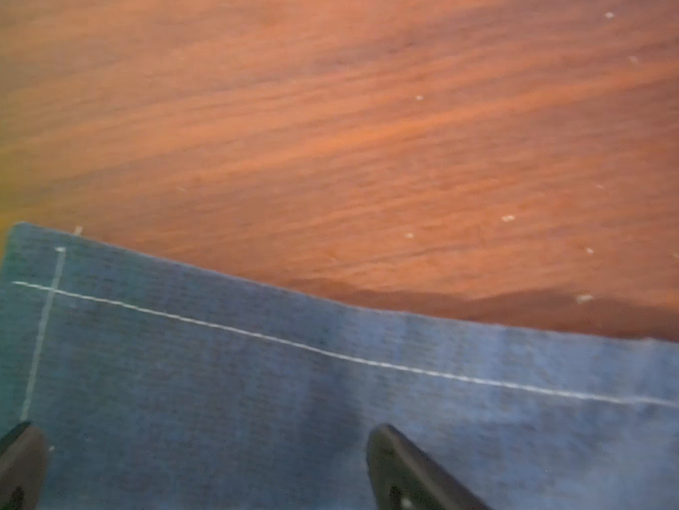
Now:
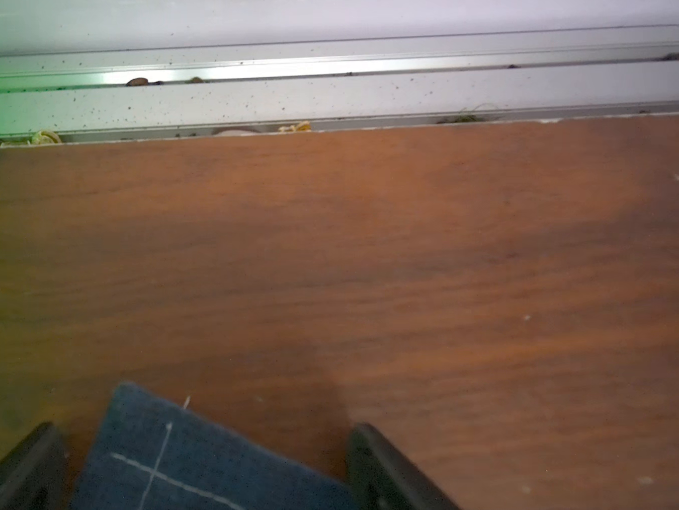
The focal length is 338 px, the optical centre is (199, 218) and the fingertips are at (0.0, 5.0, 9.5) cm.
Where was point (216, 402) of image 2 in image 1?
[143, 196]
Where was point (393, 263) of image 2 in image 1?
[299, 63]
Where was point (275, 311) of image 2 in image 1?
[193, 115]
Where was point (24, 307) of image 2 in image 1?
out of view
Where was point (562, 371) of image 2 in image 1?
[447, 139]
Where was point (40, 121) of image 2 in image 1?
out of view
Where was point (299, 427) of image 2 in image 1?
[216, 208]
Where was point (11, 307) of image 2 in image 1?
out of view
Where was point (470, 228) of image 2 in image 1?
[373, 23]
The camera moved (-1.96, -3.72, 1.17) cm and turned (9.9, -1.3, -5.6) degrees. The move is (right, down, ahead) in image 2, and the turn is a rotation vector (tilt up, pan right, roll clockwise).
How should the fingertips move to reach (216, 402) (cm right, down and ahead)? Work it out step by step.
Same point in image 1: (143, 196)
Lens distortion: small, but non-square pixels can throw off triangulation
Estimated depth ≈ 9.2 cm
Right of the camera ≈ 0.5 cm
Down from the camera ≈ 4.7 cm
Offset = (right, down, depth) - fingertips = (0.5, 4.7, 9.2) - (0.0, 5.0, 9.5) = (0.5, -0.3, -0.3) cm
Would closing now pinch that exact spot? yes
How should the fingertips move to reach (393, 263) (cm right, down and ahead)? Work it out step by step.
Same point in image 1: (299, 63)
Lens distortion: small, but non-square pixels can throw off triangulation
Estimated depth ≈ 10.3 cm
Right of the camera = (x - centre x) · depth / focal length = (393 - 199) · 10.3 / 338 = 5.9 cm
Down from the camera = (y - centre y) · depth / focal length = (263 - 218) · 10.3 / 338 = 1.4 cm
Offset = (right, down, depth) - fingertips = (5.9, 1.4, 10.3) - (0.0, 5.0, 9.5) = (5.9, -3.6, 0.8) cm
Would closing now pinch that exact spot? no
